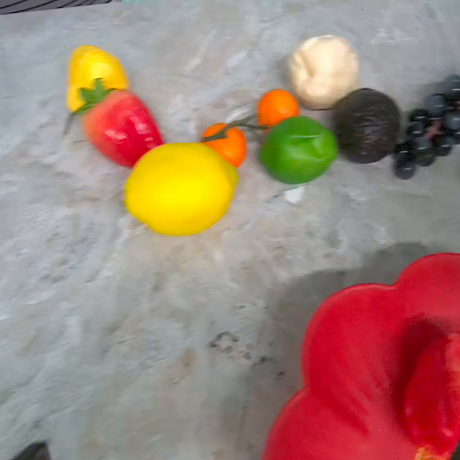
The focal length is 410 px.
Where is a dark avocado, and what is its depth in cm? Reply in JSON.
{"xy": [365, 112], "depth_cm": 34.4}
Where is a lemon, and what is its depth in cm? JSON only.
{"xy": [179, 188], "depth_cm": 30.2}
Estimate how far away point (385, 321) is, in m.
0.276
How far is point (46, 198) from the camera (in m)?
0.359
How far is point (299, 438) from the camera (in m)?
0.233
